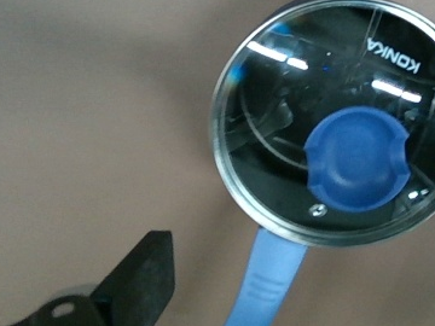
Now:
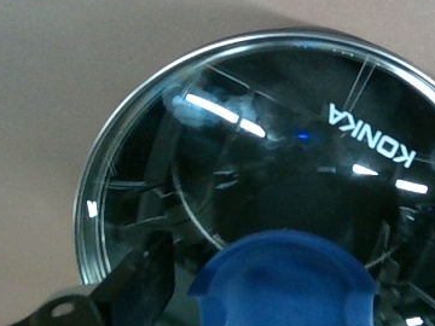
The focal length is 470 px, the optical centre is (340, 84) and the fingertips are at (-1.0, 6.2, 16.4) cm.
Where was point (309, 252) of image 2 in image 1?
[369, 118]
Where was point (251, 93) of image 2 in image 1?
[296, 40]
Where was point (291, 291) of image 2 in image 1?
[358, 143]
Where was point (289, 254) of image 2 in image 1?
[358, 120]
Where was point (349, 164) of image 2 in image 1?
[370, 83]
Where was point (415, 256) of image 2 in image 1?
[413, 146]
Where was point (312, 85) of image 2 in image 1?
[337, 31]
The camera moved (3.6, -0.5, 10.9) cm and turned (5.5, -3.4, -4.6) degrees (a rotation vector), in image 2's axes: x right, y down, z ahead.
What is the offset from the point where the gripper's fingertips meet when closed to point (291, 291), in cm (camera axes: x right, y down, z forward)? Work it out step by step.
Same point in image 1: (358, 143)
Lens distortion: small
Corrected for the turn = (358, 143) rotated by (-5.5, 3.4, 4.6) degrees = (380, 192)
Parallax in y = 192 - 291 = -99 px
Pixels from centre = 192 - 84 = 108 px
Depth = (focal length · move down - pixels from centre · move ahead) / parallax = (470 · (-0.5) - 108 · 10.9) / (-99) = (-235 - 1177.2) / (-99) = -1412.2 / (-99) = 14.3 cm
Right of the camera = (x - centre x) · depth / focal length = (291 - 340) · 14.3 / 470 = -1.5 cm
Down from the camera = (y - centre y) · depth / focal length = (291 - 84) · 14.3 / 470 = 6.3 cm
Offset = (right, down, depth) - fingertips = (-1.5, 6.3, 14.3) - (-1.0, 6.2, 16.4) = (-0.5, 0.1, -2.1) cm
Between the fingers? yes
